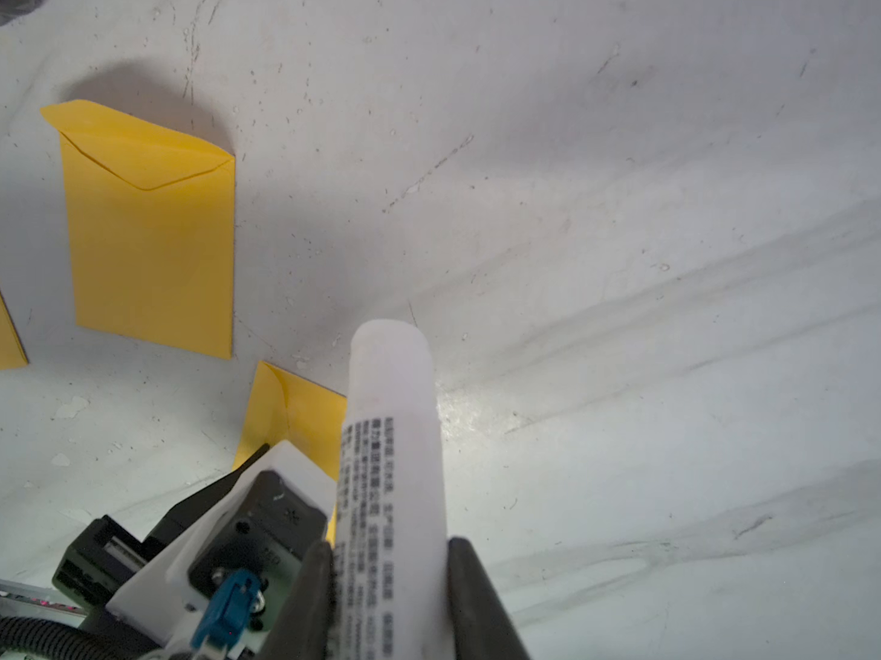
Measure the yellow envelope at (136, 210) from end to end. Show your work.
Real size ≈ 12.1 cm
Edge pixels: (135, 337), (138, 119)
Size in pixels = sqrt((138 - 135)^2 + (337 - 119)^2) = 218 px
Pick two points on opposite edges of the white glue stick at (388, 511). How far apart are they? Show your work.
Real size ≈ 2.2 cm
Edge pixels: (337, 511), (444, 511)
Size in pixels = 444 - 337 = 107 px
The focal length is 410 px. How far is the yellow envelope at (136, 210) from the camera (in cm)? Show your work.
Distance from the camera = focal length * real size / size in pixels = 410 * 12.1 / 218 = 22.8 cm
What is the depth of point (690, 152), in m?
0.179
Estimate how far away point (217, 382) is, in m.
0.260
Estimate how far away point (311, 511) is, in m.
0.142
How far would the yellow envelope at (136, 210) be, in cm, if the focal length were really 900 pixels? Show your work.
Distance from the camera = focal length * real size / size in pixels = 900 * 12.1 / 218 = 50.0 cm
